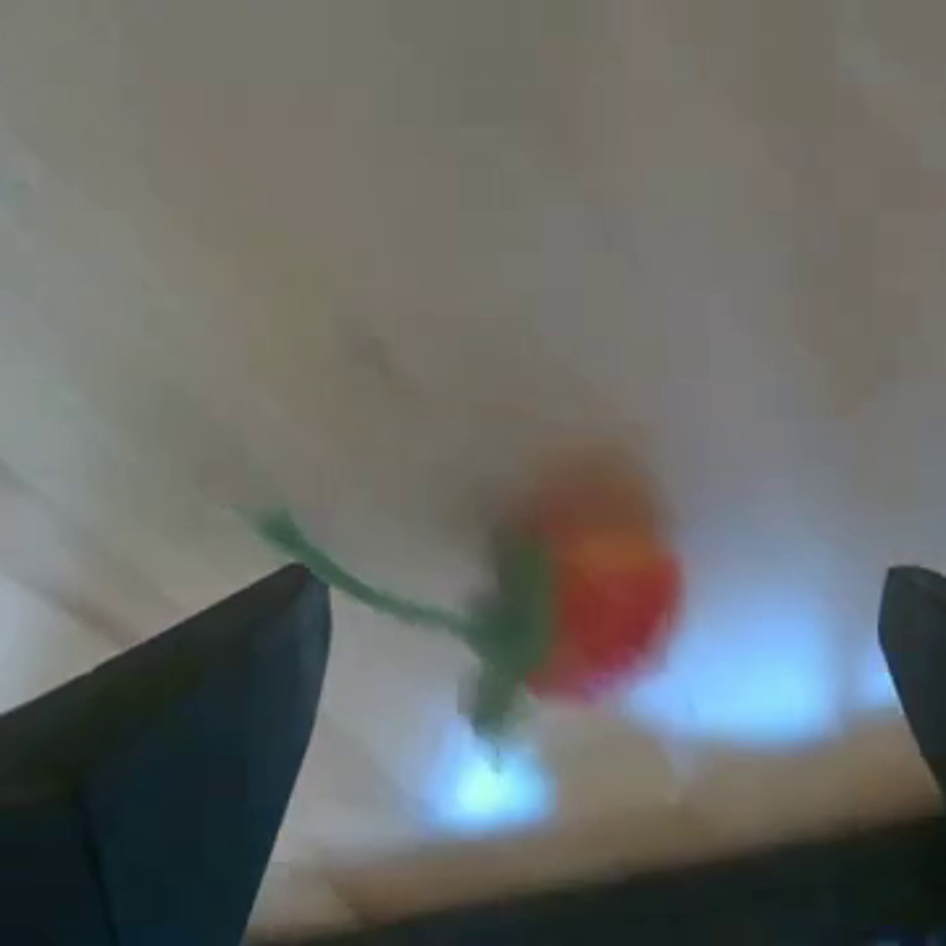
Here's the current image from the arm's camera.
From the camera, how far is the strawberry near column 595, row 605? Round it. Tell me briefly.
I'd say 11 centimeters.
